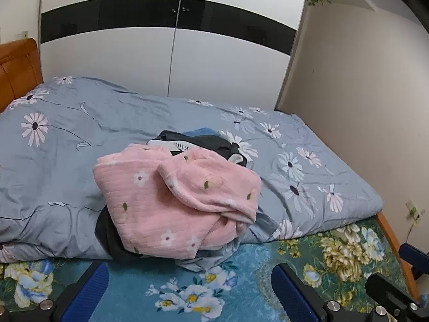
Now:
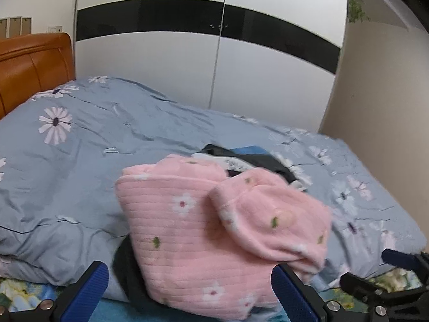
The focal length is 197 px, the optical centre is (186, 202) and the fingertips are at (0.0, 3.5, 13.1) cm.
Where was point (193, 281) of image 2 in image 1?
[153, 231]
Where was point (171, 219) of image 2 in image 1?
[134, 189]
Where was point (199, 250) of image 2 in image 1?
[155, 209]
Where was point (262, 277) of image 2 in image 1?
[202, 224]
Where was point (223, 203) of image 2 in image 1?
[166, 174]
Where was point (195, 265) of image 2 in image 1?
[153, 220]
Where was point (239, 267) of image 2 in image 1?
[184, 218]
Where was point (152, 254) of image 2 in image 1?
[123, 215]
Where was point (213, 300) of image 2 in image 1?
[169, 243]
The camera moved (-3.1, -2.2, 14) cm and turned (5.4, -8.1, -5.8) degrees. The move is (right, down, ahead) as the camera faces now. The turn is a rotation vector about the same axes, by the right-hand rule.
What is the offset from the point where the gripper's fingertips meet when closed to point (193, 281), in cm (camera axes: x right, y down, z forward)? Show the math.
In image 1: (153, 231)
Lens distortion: too large to triangulate
Estimated depth ≈ 28.4 cm
Right of the camera ≈ 1.0 cm
Down from the camera ≈ 12.0 cm
Offset = (right, down, depth) − fingertips = (1.0, 12.0, 28.4) − (0.0, 3.5, 13.1) = (1.0, 8.5, 15.3) cm
If I closed now, would that point be between the fingertips? no
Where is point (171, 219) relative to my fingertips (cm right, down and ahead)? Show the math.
In image 1: (134, 189)
Lens distortion: small
Corrected for the turn = (134, 189) rotated by (-5.4, 8.1, 5.8) degrees = (164, 204)
Shift in y = 204 − 219 = -15 px
Pixels from centre = 204 − 202 = 2 px
Depth = (focal length × move down − pixels from centre × move ahead) ÷ shift = (197 × (-2.2) − 2 × 14) ÷ (-15) = (-433.4 − 28) ÷ (-15) = -461.4 ÷ (-15) = 30.8 cm
Right of the camera = (x − centre x) × depth ÷ focal length = (171 − 186) × 30.8 ÷ 197 = -2.3 cm
Down from the camera = (y − centre y) × depth ÷ focal length = (219 − 202) × 30.8 ÷ 197 = 2.7 cm
Offset = (right, down, depth) − fingertips = (-2.3, 2.7, 30.8) − (0.0, 3.5, 13.1) = (-2.3, -0.8, 17.7) cm
If I closed now, would that point be between the fingertips? no
